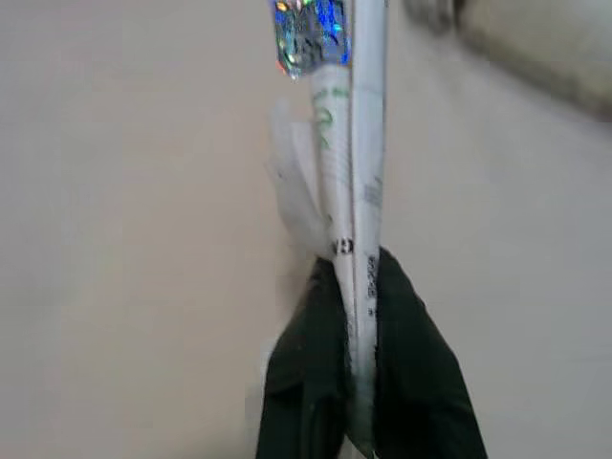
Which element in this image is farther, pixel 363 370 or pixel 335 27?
pixel 335 27

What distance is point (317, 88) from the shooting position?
0.298 ft

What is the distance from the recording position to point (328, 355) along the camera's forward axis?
0.063 meters

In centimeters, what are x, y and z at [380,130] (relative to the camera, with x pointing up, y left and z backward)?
(2.2, -1.6, -8.8)

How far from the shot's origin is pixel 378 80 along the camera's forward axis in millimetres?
91

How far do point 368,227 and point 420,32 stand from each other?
0.349 m

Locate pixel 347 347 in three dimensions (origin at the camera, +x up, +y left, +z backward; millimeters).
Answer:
(-22, -7, -70)

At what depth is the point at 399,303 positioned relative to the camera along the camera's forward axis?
6.8cm

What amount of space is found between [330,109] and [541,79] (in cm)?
29.0

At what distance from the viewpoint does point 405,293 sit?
0.232ft

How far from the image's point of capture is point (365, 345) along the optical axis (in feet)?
0.231

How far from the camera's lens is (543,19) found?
0.917 feet

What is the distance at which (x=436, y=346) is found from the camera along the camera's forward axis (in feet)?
0.213

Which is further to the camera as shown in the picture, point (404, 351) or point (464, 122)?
point (464, 122)

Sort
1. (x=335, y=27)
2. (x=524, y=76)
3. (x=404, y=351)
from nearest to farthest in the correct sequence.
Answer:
(x=404, y=351), (x=335, y=27), (x=524, y=76)

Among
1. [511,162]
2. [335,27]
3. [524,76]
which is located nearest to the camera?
[335,27]

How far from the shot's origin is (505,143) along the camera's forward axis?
25.7 centimetres

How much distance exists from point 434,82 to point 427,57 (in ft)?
0.132

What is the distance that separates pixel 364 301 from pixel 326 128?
0.128 ft

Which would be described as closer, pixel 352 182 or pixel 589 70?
pixel 352 182

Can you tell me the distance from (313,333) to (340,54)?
0.064m

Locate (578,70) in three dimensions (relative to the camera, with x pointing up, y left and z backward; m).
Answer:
(0.110, -0.189, -0.275)
